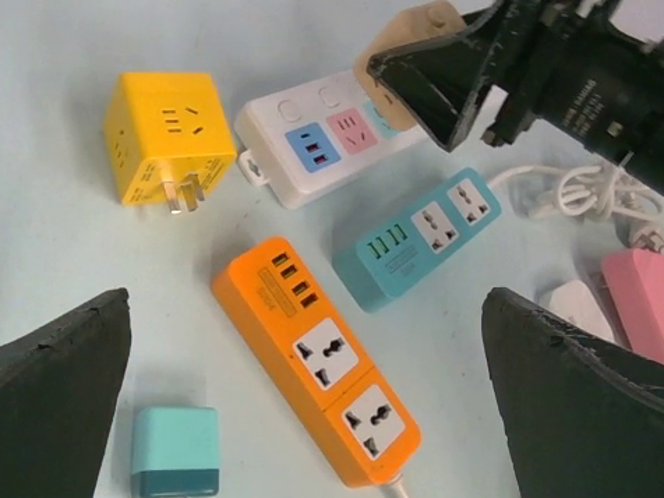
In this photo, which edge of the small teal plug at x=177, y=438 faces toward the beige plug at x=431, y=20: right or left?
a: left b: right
b
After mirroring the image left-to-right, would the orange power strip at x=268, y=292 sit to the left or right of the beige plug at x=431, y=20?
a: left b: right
b
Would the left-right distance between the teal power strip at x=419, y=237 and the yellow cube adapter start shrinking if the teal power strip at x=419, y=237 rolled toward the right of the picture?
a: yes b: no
b
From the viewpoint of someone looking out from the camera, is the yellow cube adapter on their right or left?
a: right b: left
b
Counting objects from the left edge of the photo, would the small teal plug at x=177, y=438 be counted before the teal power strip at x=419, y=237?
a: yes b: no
a
